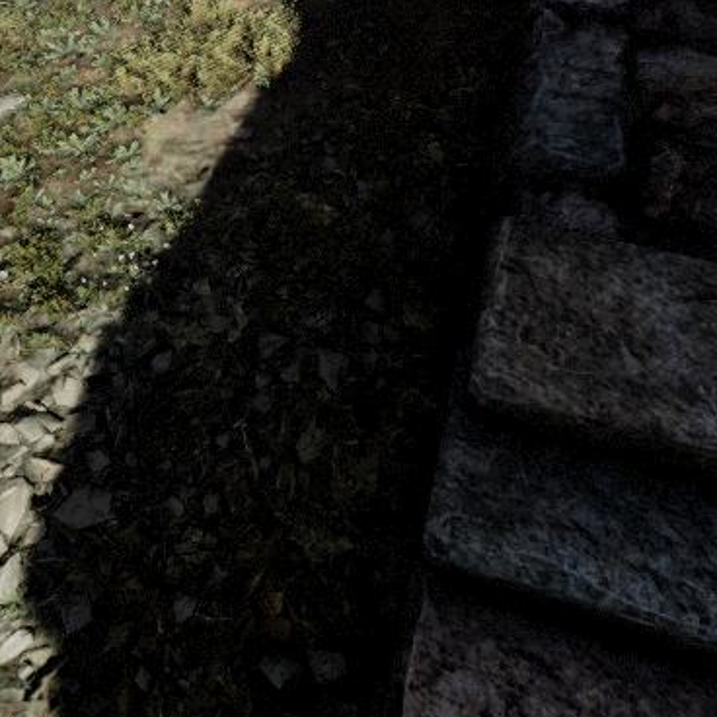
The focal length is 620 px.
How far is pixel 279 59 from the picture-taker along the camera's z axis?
4.67 m

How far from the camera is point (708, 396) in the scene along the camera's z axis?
2.26 meters

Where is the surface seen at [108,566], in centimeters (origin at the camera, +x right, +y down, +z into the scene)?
(-124, 99, 318)

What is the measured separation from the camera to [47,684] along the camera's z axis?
3007mm

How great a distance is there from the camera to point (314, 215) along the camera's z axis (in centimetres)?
412

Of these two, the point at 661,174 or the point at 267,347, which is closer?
the point at 661,174

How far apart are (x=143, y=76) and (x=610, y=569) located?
4443 mm

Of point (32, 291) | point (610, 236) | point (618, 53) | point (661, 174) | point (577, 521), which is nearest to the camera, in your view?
point (577, 521)

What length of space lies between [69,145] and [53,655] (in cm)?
337

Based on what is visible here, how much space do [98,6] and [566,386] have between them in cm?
551

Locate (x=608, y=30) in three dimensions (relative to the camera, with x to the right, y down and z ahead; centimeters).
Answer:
(142, -187, 339)

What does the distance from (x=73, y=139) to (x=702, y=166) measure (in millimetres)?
4139

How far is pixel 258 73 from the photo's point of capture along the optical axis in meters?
4.67

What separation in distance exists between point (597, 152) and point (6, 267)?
3621 mm

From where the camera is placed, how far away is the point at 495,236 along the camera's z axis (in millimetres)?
2554

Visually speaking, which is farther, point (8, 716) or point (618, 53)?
point (618, 53)

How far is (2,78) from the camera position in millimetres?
4851

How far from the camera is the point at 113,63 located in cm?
486

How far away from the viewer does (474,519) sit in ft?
7.47

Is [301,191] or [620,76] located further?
[301,191]

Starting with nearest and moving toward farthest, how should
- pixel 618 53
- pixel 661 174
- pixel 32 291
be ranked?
pixel 661 174, pixel 618 53, pixel 32 291

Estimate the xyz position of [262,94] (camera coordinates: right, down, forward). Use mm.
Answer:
(-762, -2101, 4653)

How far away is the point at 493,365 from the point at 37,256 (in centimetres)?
323
